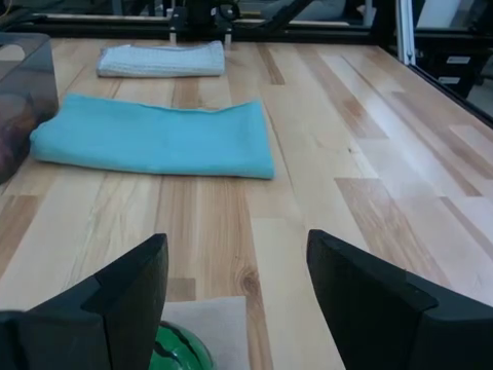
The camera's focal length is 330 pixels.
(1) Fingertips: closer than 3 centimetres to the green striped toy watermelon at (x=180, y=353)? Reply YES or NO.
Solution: NO
